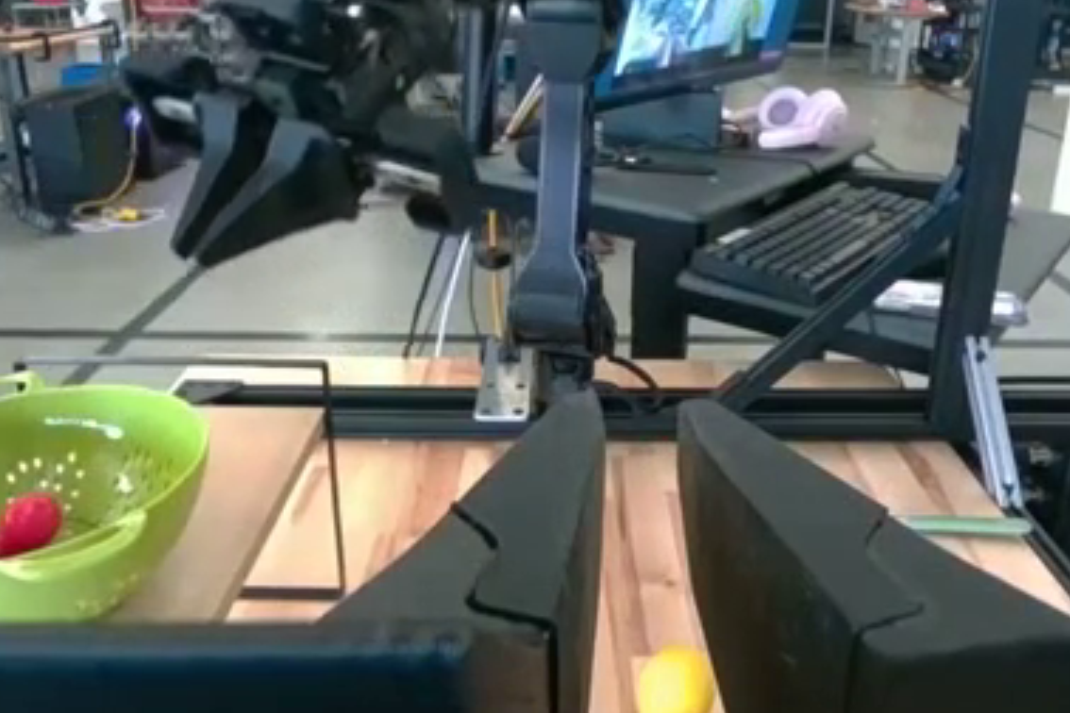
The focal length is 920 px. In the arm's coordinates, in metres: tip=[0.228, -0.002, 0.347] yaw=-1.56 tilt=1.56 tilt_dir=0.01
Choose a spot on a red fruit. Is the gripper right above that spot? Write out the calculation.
Red fruit: at (15, 522)
Where the gripper would land: below the picture
Error right in the picture ≈ -0.276 m
Error up in the picture ≈ 0.279 m
Picture right, in the arm's axes = (cos(yaw), sin(yaw)) = (cos(-1.56), sin(-1.56)) = (0.011, -1.000)
Picture up, in the arm's axes = (-sin(yaw), cos(yaw)) = (1.000, 0.011)
Move = error right × picture right + error up × picture up = -0.276 × (0.011, -1.000) + 0.279 × (1.000, 0.011) = (0.276, 0.279) m
Target = tip + move = (0.228, -0.002) + (0.276, 0.279) = (0.504, 0.277) m
Distance to move = √(0.276² + 0.279²) = 0.392 m
Lined up (within 0.02 m)? 0.392 ≥ 0.02, so no
